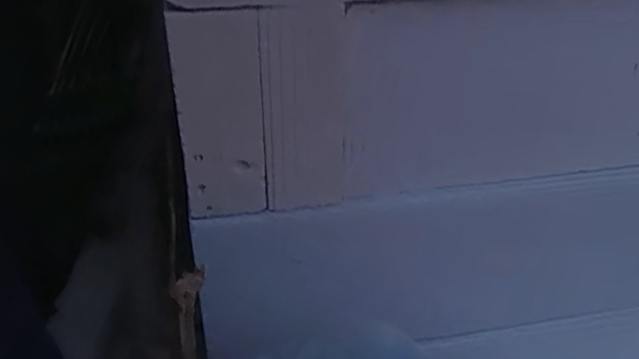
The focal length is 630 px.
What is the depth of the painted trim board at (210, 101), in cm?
54.4
